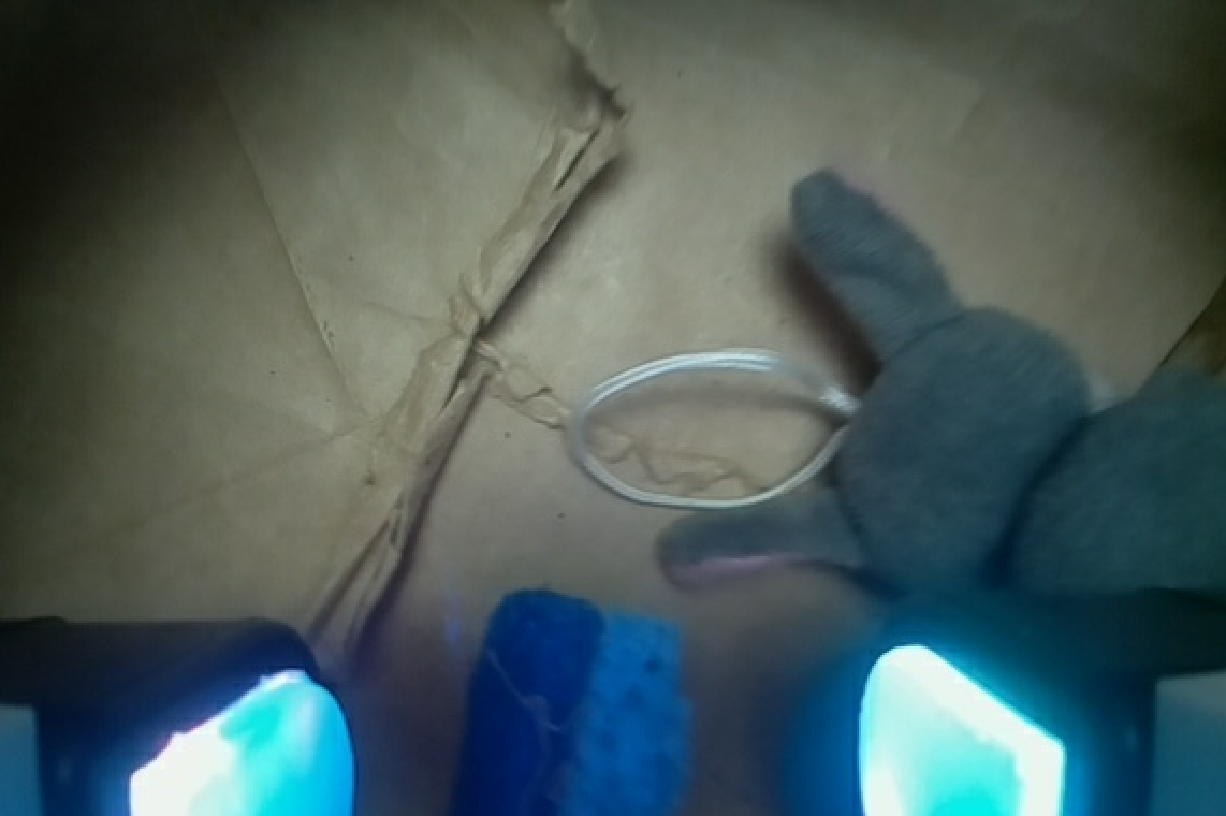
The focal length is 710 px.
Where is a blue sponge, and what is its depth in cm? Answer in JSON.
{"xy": [563, 752], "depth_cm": 8.0}
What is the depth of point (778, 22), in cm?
10.2
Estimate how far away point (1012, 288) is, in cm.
10.3
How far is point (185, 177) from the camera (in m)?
0.103
